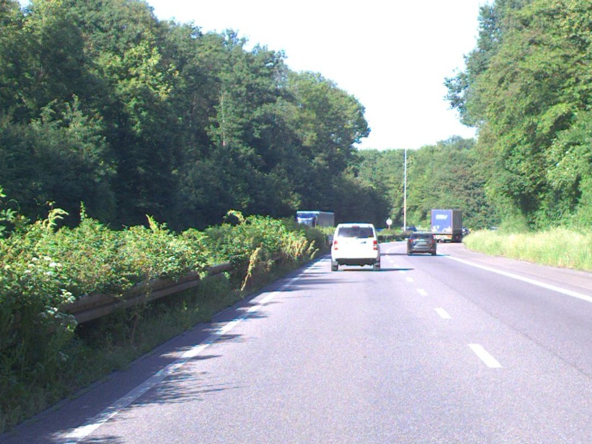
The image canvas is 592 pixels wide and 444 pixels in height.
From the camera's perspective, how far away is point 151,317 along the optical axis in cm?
2438

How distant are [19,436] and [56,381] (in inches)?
127

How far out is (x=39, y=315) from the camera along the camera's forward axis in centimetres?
1708

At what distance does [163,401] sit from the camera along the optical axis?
53.8 feet

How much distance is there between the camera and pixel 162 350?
23359mm

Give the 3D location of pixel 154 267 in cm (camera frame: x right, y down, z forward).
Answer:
(-186, 58, 2513)

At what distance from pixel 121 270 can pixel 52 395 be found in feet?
20.0

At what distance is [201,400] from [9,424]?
103 inches

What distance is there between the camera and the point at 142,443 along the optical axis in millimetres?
13356

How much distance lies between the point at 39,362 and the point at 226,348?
21.5ft

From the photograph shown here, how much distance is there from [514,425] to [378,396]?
9.31 ft

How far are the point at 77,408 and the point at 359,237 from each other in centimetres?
5426

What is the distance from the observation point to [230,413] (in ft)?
50.5

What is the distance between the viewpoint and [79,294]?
1745 cm

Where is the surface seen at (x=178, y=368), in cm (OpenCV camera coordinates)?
(-123, 153, 2010)

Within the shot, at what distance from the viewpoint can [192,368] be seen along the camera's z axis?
20.2 metres

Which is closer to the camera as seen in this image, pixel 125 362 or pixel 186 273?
pixel 125 362

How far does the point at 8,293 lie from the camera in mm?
15285

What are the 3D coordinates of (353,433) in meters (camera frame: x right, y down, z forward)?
(0.42, 1.53, 13.96)
